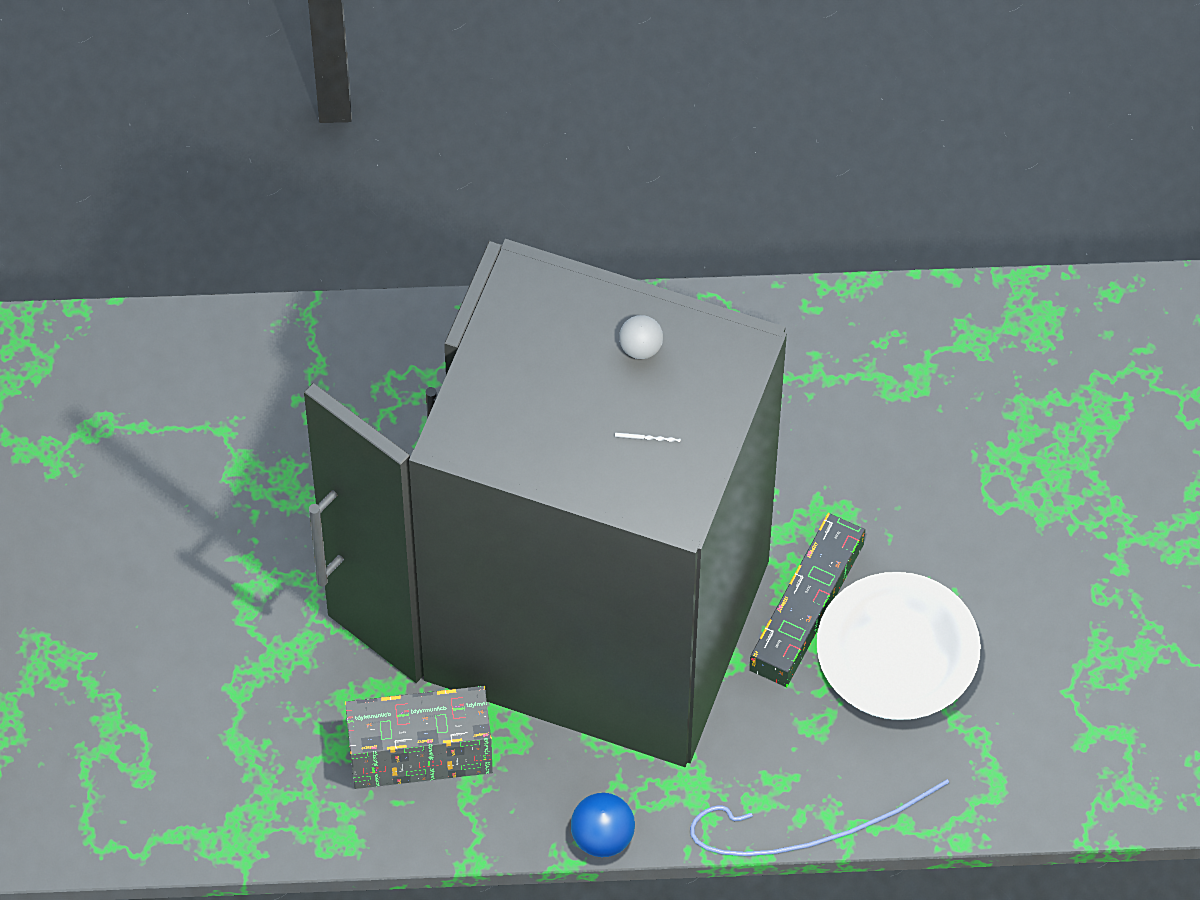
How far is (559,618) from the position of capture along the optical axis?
15.310 feet

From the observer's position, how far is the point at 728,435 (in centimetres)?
449.5

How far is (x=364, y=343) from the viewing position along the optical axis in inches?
201.24

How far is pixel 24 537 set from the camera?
4996mm

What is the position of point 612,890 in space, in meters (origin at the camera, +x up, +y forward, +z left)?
(-0.552, 5.817, -0.016)

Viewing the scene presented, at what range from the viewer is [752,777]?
4.865 metres

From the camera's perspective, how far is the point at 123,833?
4.832 meters

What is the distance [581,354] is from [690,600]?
0.263 m

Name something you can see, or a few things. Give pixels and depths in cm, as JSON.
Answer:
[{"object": "ball", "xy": [602, 824], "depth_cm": 476.9}, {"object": "bowl", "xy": [898, 645], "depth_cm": 493.4}]

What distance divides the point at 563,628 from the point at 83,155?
6.125 feet

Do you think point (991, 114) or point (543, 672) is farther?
point (991, 114)

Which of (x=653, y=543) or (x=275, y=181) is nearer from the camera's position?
(x=653, y=543)

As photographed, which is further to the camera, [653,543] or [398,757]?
[398,757]

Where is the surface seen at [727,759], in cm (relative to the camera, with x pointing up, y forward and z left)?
(-32.5, 487.5, -13.4)

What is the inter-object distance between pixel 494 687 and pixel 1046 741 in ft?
1.916

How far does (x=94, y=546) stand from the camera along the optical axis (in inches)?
196.51

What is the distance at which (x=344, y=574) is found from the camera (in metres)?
4.819

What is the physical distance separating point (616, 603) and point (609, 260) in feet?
5.611
